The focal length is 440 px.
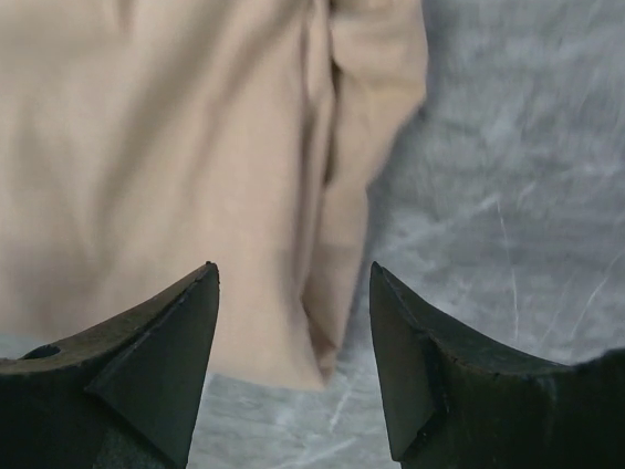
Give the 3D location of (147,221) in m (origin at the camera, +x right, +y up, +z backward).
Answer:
(-0.091, 0.007, -0.239)

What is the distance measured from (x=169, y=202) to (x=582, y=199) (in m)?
0.196

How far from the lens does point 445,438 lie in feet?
0.219

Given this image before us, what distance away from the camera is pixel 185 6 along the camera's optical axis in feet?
0.536

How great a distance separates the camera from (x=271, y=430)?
0.861 feet

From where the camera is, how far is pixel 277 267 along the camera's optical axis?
0.202 meters

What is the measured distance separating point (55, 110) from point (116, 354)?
18.5 cm

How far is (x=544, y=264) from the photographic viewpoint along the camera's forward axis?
0.195m

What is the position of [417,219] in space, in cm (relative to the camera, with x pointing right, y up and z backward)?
(4.9, 0.7, -20.4)

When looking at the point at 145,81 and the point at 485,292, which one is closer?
the point at 145,81

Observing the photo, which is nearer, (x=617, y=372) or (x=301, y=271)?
(x=617, y=372)

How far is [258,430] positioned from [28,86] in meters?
0.228

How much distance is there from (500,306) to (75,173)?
22.8cm

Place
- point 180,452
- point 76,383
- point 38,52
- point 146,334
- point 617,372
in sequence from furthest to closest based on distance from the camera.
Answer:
point 38,52 → point 180,452 → point 146,334 → point 76,383 → point 617,372

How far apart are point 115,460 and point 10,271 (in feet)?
0.803

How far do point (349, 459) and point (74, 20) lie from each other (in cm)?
26.4

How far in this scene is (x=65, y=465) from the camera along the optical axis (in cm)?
6.3

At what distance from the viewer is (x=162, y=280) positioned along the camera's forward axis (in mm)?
246

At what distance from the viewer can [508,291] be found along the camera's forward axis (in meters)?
0.203

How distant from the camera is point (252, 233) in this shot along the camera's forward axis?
0.208 metres

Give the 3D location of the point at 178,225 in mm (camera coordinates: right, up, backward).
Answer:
(-72, 5, -233)

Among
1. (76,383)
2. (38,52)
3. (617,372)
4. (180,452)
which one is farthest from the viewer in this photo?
(38,52)

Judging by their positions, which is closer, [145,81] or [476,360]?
[476,360]
